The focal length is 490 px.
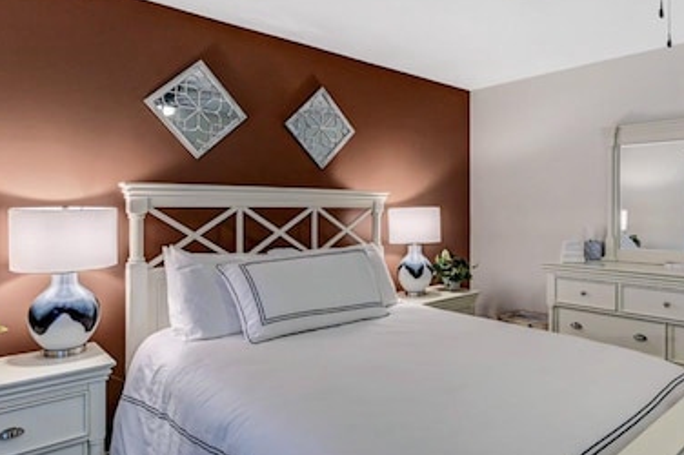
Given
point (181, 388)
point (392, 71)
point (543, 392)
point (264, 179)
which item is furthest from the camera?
point (392, 71)

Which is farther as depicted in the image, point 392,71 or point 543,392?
point 392,71

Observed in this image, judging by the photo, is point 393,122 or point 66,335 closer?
point 66,335

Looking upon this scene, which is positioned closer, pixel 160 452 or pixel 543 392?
pixel 543 392

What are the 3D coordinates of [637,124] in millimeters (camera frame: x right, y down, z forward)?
(2056, -709, 3075)

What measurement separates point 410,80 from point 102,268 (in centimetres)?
255

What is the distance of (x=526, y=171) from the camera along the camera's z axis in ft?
12.6

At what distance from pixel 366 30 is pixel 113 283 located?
1.96m

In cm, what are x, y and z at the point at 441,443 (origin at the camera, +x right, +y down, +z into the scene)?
(26, 54, 126)

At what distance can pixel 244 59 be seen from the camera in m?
3.01

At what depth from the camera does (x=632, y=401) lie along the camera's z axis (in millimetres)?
1461

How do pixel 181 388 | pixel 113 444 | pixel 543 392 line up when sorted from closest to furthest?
pixel 543 392 → pixel 181 388 → pixel 113 444

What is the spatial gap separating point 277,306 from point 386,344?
1.76 feet

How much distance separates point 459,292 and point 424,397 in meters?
2.33

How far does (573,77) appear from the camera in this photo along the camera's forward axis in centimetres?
346

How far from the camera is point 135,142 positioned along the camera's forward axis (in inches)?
107

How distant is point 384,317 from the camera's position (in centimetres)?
259

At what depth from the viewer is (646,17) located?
8.06 ft

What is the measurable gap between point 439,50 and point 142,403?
2.63 metres

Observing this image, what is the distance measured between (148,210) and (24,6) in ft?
3.49

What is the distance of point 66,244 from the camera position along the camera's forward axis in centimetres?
217

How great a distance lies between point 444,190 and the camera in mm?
4138

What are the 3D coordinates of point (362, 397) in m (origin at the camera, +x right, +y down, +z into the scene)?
(0.08, 0.52, 1.57)
